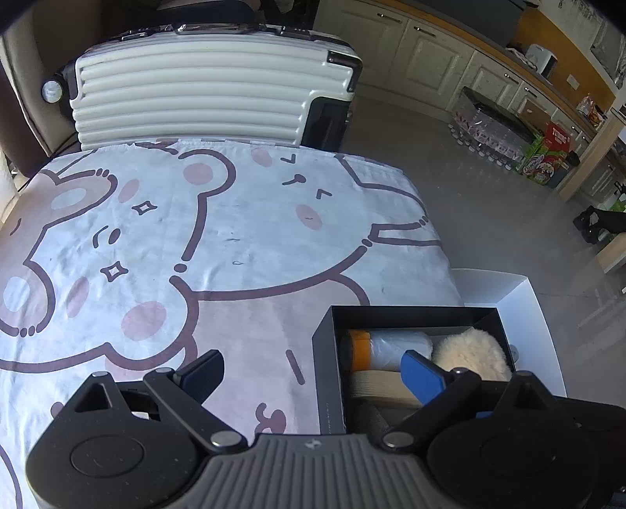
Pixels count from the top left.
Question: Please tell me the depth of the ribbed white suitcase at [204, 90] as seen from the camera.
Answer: 370 millimetres.

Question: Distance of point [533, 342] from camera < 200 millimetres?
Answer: Nope.

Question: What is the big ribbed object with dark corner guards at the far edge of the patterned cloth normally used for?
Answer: It's used for carrying clothes and belongings when travelling.

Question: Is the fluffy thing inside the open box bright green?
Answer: No, it's cream-coloured.

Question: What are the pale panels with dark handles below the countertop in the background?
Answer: Kitchen cabinet doors

